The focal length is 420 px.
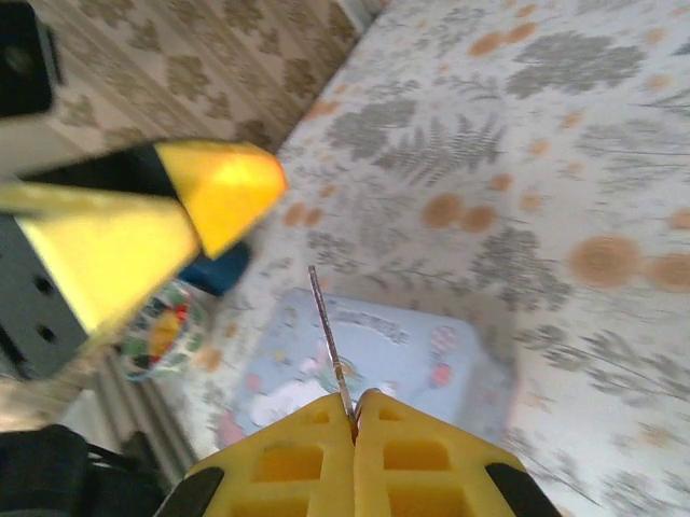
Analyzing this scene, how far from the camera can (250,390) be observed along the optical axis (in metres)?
0.306

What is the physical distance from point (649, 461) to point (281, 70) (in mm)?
718

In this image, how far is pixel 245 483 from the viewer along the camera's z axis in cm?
6.0

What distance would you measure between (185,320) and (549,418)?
363 mm

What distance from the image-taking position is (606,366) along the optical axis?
246 millimetres

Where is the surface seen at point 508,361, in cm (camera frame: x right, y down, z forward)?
(10.8, 7.0, 28.3)

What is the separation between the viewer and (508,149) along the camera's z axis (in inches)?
15.07

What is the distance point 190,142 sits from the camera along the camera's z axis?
0.632ft

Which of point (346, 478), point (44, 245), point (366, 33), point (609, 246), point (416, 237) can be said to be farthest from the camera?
point (366, 33)

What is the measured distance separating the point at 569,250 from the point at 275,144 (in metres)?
0.570

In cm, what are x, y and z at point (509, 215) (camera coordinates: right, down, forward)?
(13.2, -3.5, 34.3)

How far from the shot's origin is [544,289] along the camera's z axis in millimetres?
293

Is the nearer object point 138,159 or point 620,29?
point 138,159

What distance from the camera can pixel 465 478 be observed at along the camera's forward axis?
6.0cm

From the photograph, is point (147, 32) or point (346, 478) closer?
point (346, 478)

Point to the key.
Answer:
(330, 339)

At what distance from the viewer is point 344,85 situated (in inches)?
25.65

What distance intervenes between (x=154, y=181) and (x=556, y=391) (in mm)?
254
